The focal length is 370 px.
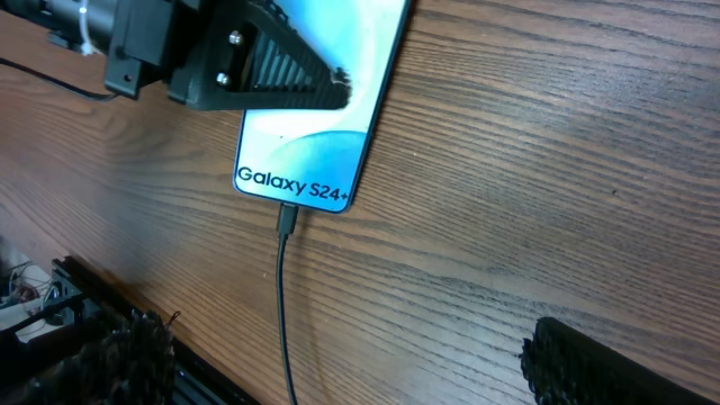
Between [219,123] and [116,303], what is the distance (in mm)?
257

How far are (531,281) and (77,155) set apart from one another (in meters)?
0.487

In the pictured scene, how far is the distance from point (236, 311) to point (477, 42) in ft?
0.904

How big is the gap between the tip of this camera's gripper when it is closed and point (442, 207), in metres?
0.134

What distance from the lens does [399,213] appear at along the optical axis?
229 millimetres

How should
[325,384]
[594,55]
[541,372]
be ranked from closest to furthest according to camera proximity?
1. [541,372]
2. [594,55]
3. [325,384]

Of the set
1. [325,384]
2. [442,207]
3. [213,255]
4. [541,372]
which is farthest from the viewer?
[213,255]

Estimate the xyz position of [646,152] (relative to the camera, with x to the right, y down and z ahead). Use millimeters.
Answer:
(133, -22, 166)

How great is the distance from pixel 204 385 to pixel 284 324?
0.118m

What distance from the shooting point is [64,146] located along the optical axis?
43.4 centimetres

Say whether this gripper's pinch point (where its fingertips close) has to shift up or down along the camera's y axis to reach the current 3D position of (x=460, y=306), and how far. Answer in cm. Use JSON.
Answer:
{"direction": "down", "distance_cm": 2.8}

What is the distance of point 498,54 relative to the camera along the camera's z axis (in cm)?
19.0

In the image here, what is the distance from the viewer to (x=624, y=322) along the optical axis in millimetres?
179

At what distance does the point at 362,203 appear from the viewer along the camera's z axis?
240mm

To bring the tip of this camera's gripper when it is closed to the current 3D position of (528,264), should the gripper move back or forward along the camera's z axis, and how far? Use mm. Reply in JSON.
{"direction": "forward", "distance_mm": 102}

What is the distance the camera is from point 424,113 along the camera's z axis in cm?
21.3

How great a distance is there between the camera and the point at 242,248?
0.302 meters

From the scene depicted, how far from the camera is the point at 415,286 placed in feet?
0.754

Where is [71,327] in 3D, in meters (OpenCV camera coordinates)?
(-0.284, 0.126, 0.359)

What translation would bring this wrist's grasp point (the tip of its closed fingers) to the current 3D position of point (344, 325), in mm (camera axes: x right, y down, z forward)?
(-8, 54, 166)

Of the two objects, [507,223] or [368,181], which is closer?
[507,223]

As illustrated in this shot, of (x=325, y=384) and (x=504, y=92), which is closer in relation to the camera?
(x=504, y=92)

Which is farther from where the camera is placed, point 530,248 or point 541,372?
point 530,248

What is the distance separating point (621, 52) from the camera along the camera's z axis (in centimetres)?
16.5

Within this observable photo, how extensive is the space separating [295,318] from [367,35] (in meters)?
0.208

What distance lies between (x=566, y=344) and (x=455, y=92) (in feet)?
0.506

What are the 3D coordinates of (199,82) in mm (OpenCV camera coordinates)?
(-78, -59, 180)
